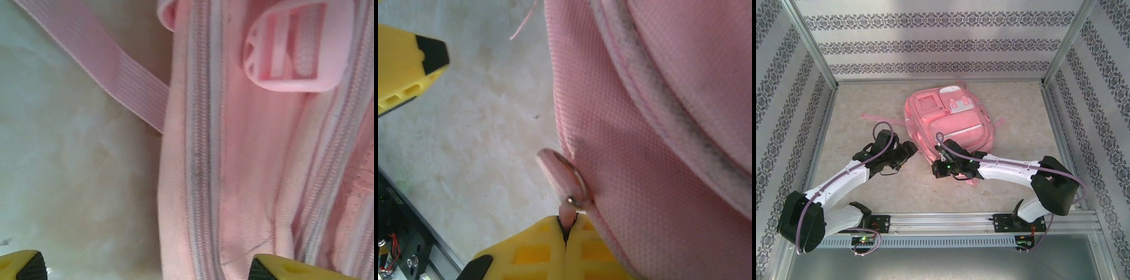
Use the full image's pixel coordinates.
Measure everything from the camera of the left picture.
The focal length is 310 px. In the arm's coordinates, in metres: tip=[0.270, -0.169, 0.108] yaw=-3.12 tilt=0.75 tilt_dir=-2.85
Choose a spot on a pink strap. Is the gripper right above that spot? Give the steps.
Pink strap: at (95, 52)
Spot straight below the gripper: (27, 184)
Offset right in the picture ≈ 0.042 m
Offset up in the picture ≈ 0.067 m
Picture right, in the arm's axes = (cos(yaw), sin(yaw)) = (cos(-3.12), sin(-3.12)) = (-1.000, -0.022)
Picture up, in the arm's axes = (-sin(yaw), cos(yaw)) = (0.022, -1.000)
Move = offset right × picture right + offset up × picture up = 0.042 × (-1.000, -0.022) + 0.067 × (0.022, -1.000) = (-0.041, -0.068) m
Goal = tip + move = (0.270, -0.169) + (-0.041, -0.068) = (0.229, -0.237) m
Length of the move = √((-0.041)² + (-0.068)²) = 0.079 m
Lined up (within 0.02 m)? 0.079 ≥ 0.02, so no
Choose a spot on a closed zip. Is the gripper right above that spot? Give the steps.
Closed zip: at (200, 161)
Spot straight below the gripper: (27, 184)
Offset right in the picture ≈ 0.054 m
Offset up in the picture ≈ 0.018 m
Picture right, in the arm's axes = (cos(yaw), sin(yaw)) = (cos(-3.12), sin(-3.12)) = (-1.000, -0.022)
Picture up, in the arm's axes = (-sin(yaw), cos(yaw)) = (0.022, -1.000)
Move = offset right × picture right + offset up × picture up = 0.054 × (-1.000, -0.022) + 0.018 × (0.022, -1.000) = (-0.054, -0.019) m
Goal = tip + move = (0.270, -0.169) + (-0.054, -0.019) = (0.216, -0.188) m
Length of the move = √((-0.054)² + (-0.019)²) = 0.057 m
Lined up (within 0.02 m)? 0.057 ≥ 0.02, so no
